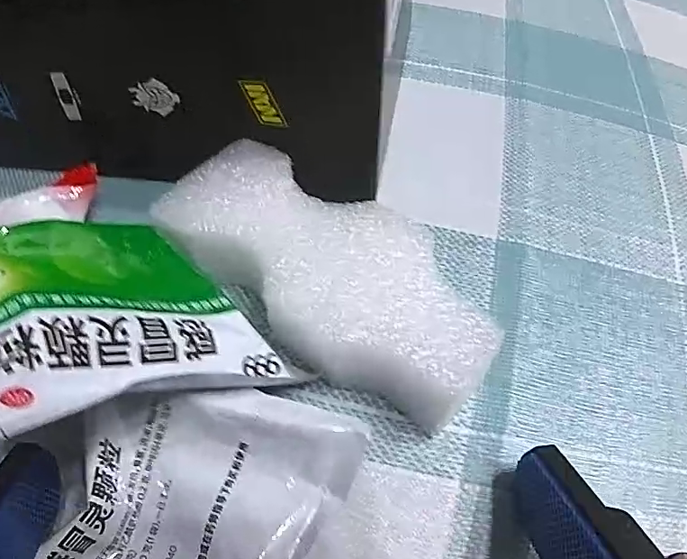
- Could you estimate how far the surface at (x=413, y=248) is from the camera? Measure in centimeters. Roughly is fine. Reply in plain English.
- The distance between the lens and the surface at (x=413, y=248) is 13 cm.
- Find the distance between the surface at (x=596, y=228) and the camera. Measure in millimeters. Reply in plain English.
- From where the picture was taken, the surface at (x=596, y=228) is about 164 mm away.
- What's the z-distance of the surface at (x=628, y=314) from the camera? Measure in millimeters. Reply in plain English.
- The z-distance from the camera to the surface at (x=628, y=314) is 145 mm.
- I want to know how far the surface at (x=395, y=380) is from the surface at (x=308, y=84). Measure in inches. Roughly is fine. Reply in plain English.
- Measured in 3D, the distance from the surface at (x=395, y=380) to the surface at (x=308, y=84) is 3 in.
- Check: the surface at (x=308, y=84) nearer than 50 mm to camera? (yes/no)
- No.
